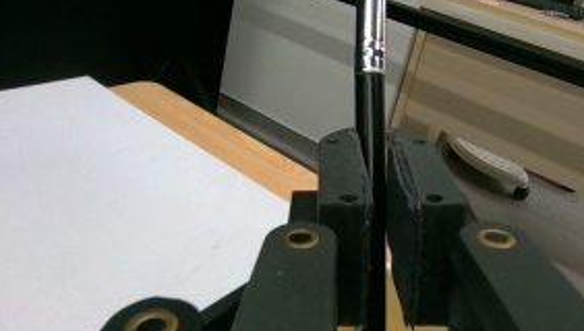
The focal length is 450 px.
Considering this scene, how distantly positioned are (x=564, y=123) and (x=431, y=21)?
20.02 inches

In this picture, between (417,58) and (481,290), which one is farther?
(417,58)

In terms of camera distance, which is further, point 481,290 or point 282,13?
point 282,13

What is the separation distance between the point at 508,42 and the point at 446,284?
99.6cm

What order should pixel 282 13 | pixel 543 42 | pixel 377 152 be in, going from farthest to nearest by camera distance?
pixel 282 13
pixel 543 42
pixel 377 152

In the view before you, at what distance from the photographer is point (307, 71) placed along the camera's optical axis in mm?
1671

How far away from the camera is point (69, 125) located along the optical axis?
514mm

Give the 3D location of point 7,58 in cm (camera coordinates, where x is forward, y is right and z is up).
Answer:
(118.6, -71.4, 27.1)

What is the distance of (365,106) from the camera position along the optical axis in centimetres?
8.9

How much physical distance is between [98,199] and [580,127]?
1.211 metres

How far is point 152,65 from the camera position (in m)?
1.538

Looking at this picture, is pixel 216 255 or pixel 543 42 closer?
pixel 216 255

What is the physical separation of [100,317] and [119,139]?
239mm

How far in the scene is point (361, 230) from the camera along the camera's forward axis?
0.244ft

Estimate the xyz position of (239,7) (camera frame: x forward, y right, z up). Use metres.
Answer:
(1.788, -0.208, 0.633)

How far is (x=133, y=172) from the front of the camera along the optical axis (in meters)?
0.459

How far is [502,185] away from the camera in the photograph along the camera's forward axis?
73.59 inches

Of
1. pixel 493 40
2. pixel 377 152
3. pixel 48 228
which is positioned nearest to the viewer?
pixel 377 152

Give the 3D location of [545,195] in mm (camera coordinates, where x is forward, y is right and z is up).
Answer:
(1851, 1093, -131)

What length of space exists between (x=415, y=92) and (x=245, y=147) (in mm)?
1018

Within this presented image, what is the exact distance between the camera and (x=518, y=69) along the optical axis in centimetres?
119.6

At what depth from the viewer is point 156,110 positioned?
2.022ft

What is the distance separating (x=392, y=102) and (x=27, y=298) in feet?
4.386
